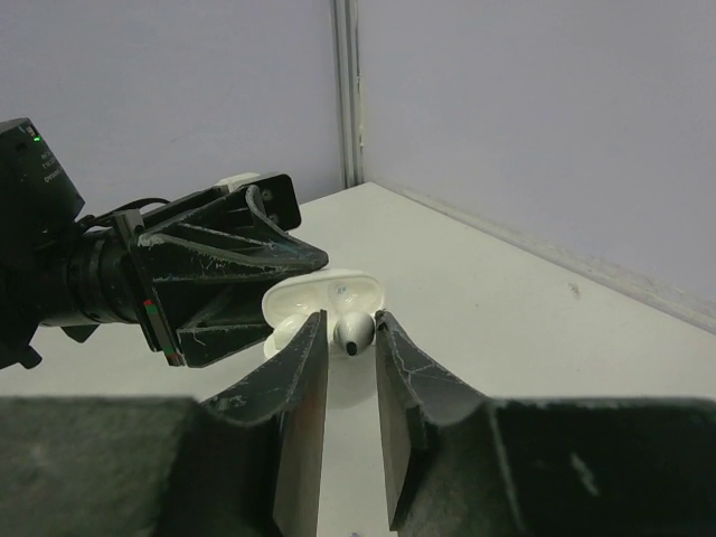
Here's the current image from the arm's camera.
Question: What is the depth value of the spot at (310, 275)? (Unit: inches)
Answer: 6.5 inches

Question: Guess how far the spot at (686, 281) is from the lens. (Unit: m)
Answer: 0.460 meters

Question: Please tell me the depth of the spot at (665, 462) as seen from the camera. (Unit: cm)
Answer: 3.2 centimeters

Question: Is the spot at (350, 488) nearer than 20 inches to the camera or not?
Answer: Yes

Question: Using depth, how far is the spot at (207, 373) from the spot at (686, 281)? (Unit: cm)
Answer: 51.0 centimeters

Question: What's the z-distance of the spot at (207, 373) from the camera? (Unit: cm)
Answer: 43.8 centimeters

